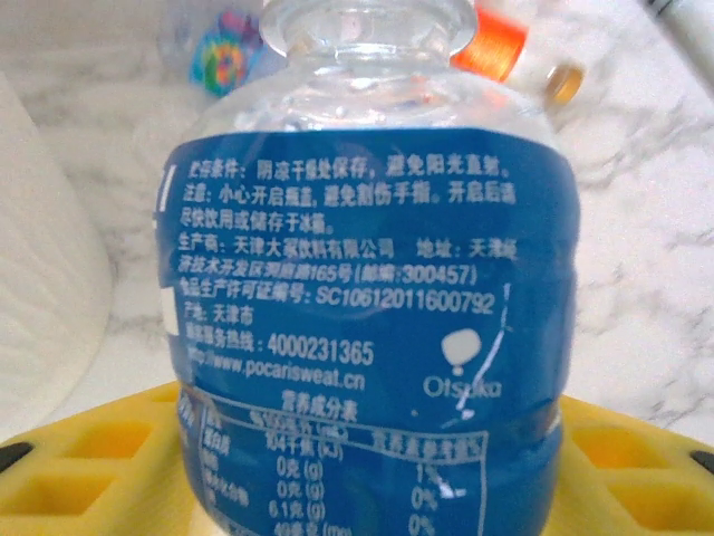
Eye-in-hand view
The distance from the camera to the spot at x=476, y=300 is 5.6cm.
The nearer to the camera, of the spot at x=238, y=326 and the spot at x=111, y=388, is the spot at x=238, y=326.
The depth of the spot at x=193, y=319 is 6.4cm.
The z-distance from the camera to the spot at x=129, y=482 is 5.8cm.
The camera's distance to the spot at x=17, y=442 comes out to 6.7cm.
Measured from the camera, the spot at x=60, y=165 is 34.5cm away.
From the spot at x=111, y=388 to the spot at x=193, y=319 it is 27.9cm.
